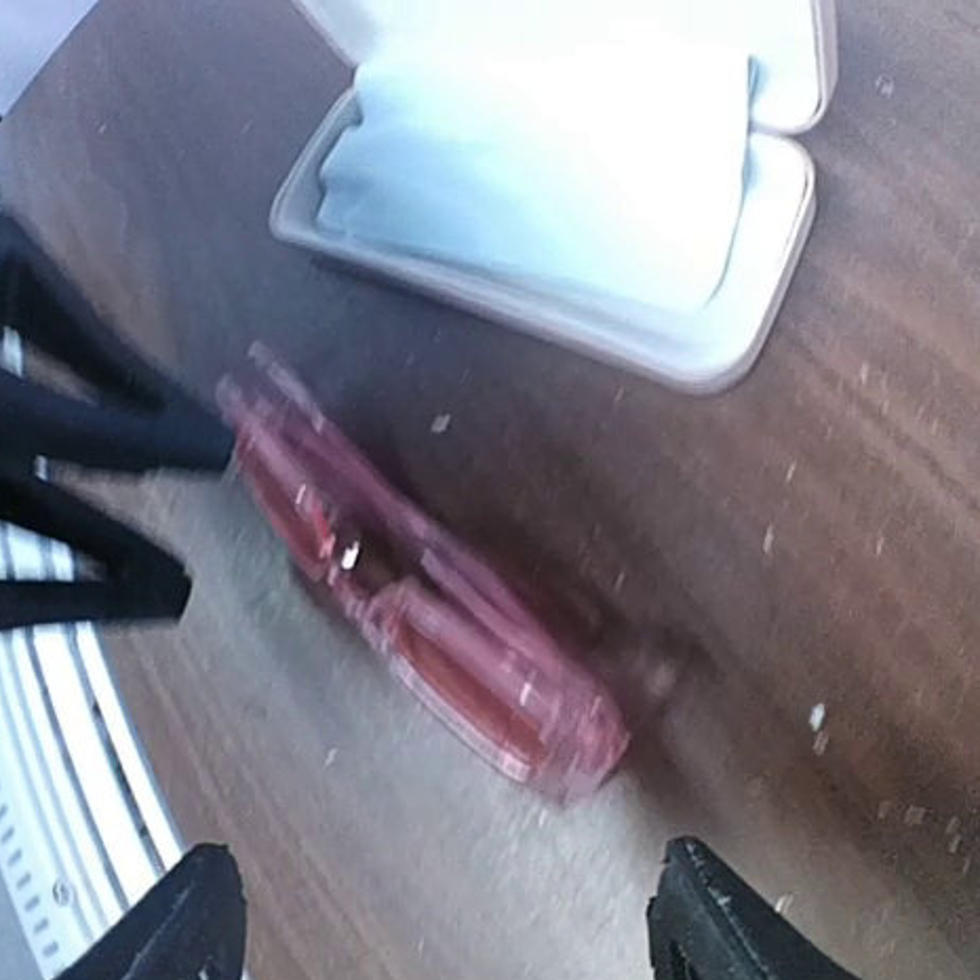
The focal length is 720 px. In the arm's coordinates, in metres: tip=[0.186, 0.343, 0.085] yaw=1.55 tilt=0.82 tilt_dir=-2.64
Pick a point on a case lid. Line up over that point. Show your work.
Case lid: at (787, 34)
Going straight down, the gripper lands at: (594, 804)
Error right in the image ≈ 0.076 m
Error up in the image ≈ 0.159 m
Image right, in the arm's axes = (cos(yaw), sin(yaw)) = (cos(1.55), sin(1.55)) = (0.021, 1.000)
Image up, in the arm's axes = (-sin(yaw), cos(yaw)) = (-1.000, 0.021)
Move = error right * image right + error up * image up = 0.076 * (0.021, 1.000) + 0.159 * (-1.000, 0.021) = (-0.157, 0.079) m
Goal = tip + move = (0.186, 0.343) + (-0.157, 0.079) = (0.029, 0.422) m
Distance to move = sqrt((-0.157)^2 + 0.079^2) = 0.176 m
Lined up already (within 0.02 m)? 0.176 >= 0.02, so no
